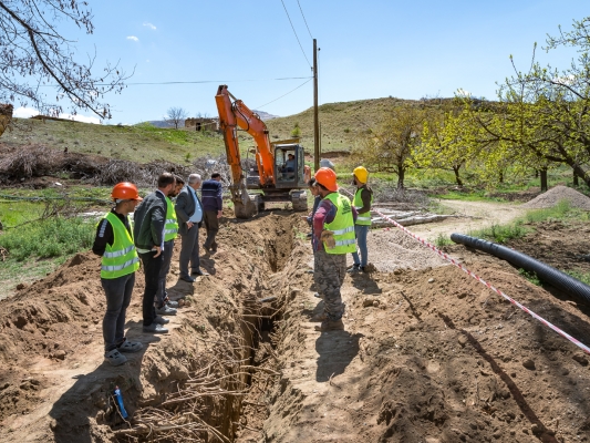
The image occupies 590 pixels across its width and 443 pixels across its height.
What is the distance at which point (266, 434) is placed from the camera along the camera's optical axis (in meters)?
5.08

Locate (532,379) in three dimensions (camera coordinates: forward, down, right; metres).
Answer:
(4.43, 1.36, 2.05)

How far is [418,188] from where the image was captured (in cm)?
2879

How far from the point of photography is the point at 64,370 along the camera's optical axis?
195 inches

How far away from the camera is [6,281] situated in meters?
9.22

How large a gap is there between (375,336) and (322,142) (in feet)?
183

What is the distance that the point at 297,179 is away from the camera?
17388 mm

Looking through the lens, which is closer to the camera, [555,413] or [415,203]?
[555,413]

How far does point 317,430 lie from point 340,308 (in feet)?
7.30

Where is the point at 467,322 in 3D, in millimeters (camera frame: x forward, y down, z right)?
(5761, 1140, 1942)

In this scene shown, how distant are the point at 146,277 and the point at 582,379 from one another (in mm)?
4433

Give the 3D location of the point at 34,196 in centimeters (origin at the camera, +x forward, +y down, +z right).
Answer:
(2175, -109, -1139)

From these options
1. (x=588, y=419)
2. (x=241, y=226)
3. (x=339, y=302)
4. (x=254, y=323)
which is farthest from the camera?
(x=241, y=226)

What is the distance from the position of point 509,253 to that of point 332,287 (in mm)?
5227

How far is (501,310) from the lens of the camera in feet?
18.6

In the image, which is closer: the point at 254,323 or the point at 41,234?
the point at 254,323

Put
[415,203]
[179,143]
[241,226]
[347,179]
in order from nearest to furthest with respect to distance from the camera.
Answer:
[241,226], [415,203], [347,179], [179,143]

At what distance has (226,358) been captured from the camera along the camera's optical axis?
22.1 feet

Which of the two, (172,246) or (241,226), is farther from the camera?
(241,226)

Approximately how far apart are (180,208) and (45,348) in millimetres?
2814

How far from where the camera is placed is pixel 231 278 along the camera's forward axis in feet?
29.9

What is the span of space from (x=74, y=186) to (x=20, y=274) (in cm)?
1697

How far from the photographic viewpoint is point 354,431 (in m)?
4.26
